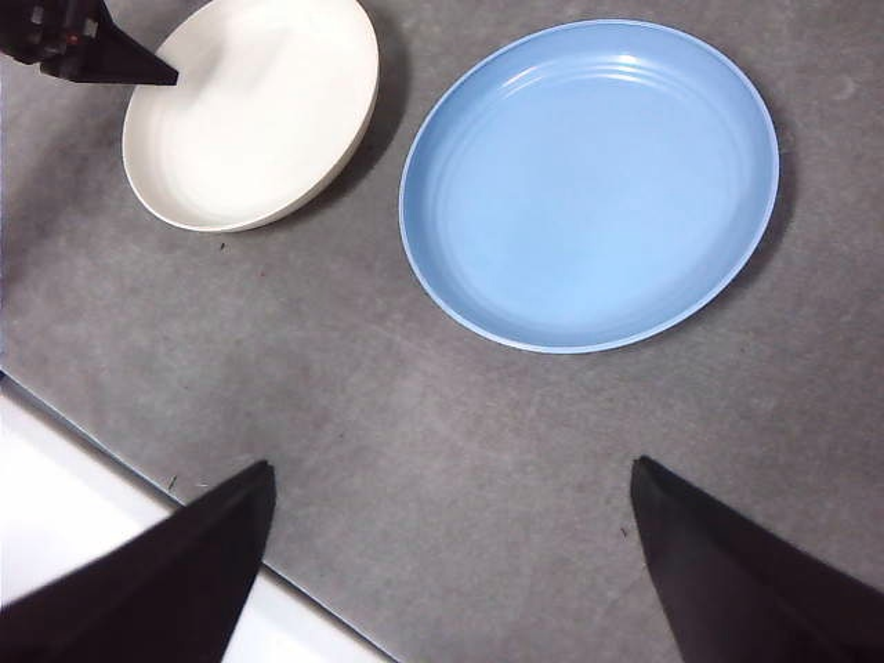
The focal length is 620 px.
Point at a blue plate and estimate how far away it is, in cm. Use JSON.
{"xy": [587, 192], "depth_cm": 35.3}
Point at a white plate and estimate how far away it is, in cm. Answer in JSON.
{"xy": [228, 148], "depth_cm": 44.2}
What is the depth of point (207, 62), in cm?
46.8
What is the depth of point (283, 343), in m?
0.389
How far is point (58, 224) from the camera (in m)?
0.486
